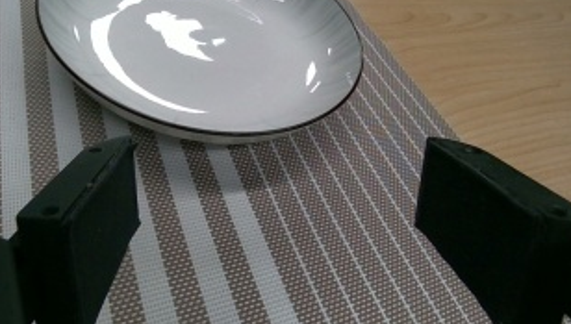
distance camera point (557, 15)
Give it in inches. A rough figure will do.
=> ~17 in
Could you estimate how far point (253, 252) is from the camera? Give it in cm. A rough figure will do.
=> ~18 cm
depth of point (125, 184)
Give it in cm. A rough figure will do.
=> ~9 cm
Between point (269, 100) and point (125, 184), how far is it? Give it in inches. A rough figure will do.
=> ~6 in
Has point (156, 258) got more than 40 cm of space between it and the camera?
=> No
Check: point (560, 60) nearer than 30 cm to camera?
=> No
